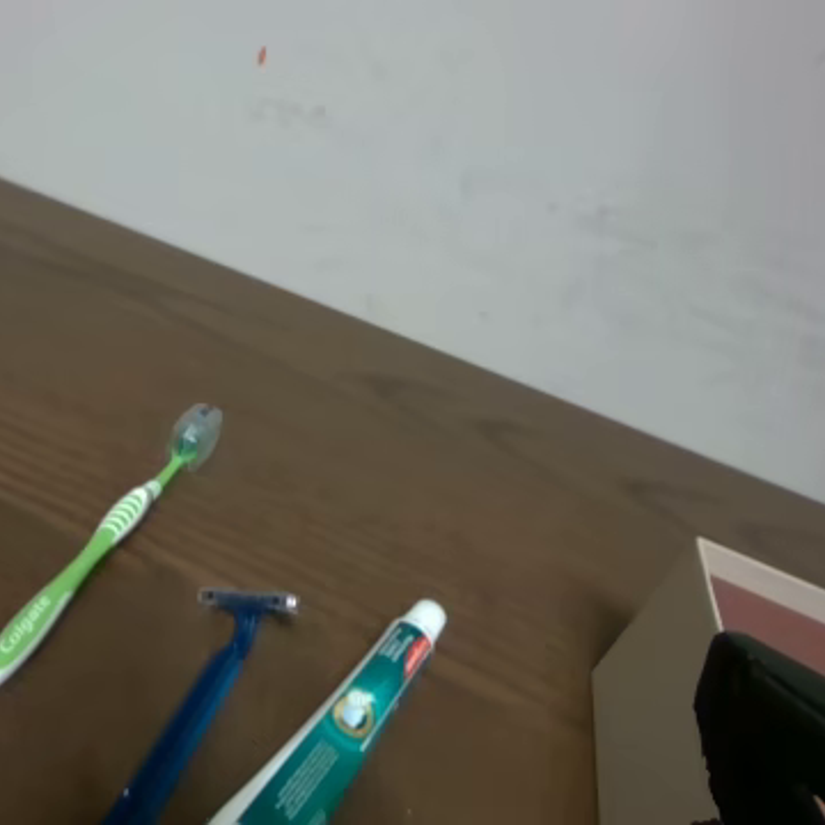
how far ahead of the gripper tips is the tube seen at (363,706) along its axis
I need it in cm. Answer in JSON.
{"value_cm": 13.3}
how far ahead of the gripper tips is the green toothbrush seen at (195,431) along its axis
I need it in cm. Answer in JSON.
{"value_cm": 27.9}
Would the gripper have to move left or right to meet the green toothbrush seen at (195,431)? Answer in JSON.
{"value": "left"}
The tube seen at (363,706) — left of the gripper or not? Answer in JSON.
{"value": false}
